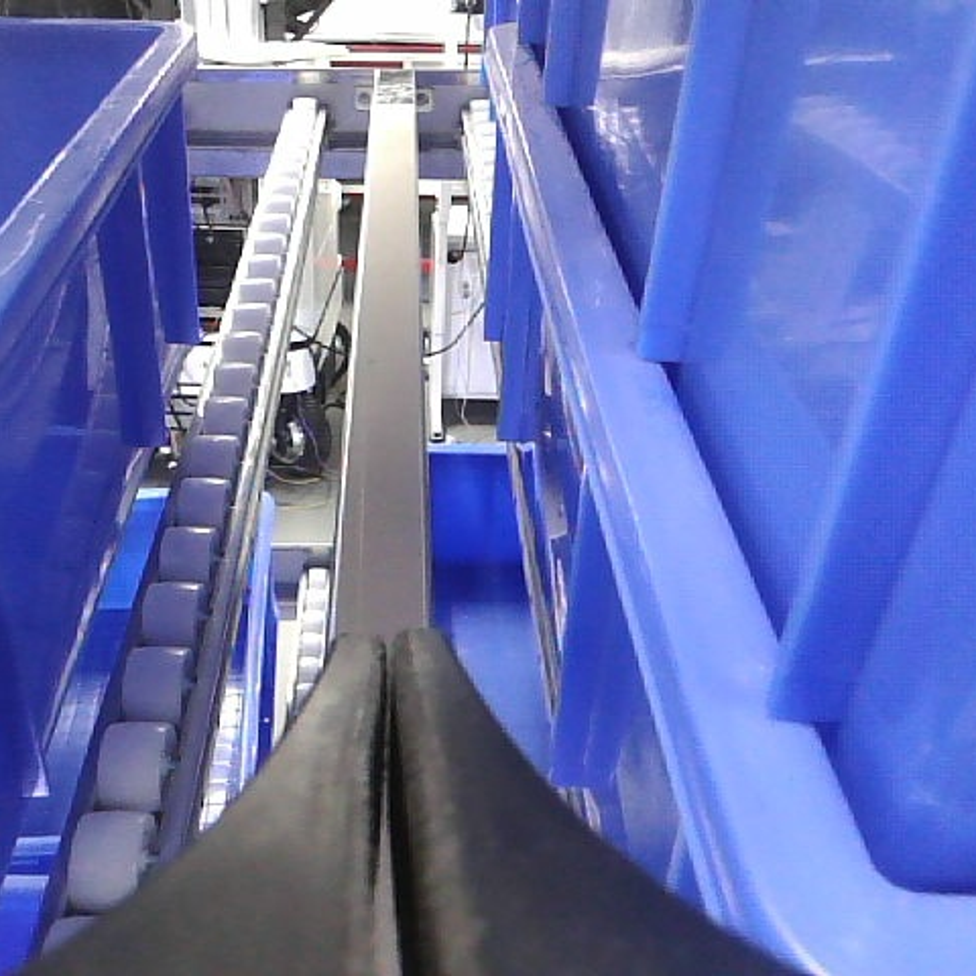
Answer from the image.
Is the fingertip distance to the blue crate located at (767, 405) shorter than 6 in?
yes
